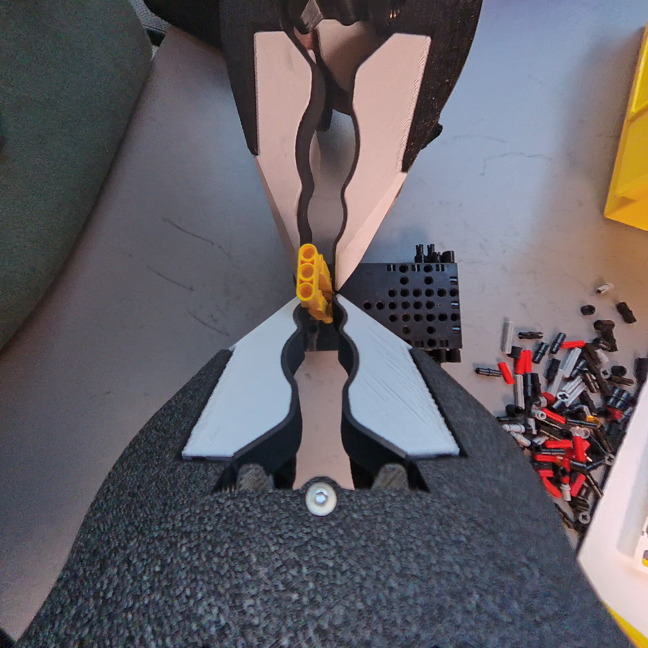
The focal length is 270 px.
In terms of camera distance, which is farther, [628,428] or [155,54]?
[155,54]

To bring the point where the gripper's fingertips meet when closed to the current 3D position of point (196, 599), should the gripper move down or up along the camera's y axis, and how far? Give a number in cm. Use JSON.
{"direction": "down", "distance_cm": 5.5}

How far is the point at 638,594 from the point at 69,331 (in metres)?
0.42

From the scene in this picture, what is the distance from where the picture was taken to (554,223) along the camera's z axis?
0.691 ft

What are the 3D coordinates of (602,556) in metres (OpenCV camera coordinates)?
(0.185, 0.154, 0.181)

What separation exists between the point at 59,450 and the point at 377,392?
224 millimetres

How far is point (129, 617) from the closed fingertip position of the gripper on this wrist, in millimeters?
130

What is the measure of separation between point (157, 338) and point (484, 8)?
1.238 feet

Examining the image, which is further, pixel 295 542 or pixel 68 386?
pixel 68 386

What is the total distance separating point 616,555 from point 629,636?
0.326 feet

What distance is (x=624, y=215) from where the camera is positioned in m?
0.20

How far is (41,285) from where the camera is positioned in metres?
0.18

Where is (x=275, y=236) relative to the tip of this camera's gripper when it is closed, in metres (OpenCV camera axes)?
(-0.036, -0.051, 0.050)

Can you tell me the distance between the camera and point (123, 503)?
54 mm

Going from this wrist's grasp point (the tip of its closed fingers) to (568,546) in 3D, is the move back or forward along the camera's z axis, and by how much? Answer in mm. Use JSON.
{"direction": "back", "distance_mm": 103}

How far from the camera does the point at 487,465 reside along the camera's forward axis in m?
0.06

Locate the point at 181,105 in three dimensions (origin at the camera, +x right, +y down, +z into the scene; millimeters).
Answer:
(-111, -170, 211)

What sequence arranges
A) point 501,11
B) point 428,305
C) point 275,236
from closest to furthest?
1. point 428,305
2. point 275,236
3. point 501,11

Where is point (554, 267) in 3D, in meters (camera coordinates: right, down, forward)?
(0.175, -0.043, 0.207)

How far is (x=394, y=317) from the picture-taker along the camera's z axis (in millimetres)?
176

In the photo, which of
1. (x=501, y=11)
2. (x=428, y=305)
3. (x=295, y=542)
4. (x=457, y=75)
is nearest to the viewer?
(x=295, y=542)

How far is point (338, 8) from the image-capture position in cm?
10.1

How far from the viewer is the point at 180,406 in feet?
0.24

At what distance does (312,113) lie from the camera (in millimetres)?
117

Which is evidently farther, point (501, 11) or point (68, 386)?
point (501, 11)

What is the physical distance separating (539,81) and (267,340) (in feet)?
1.02
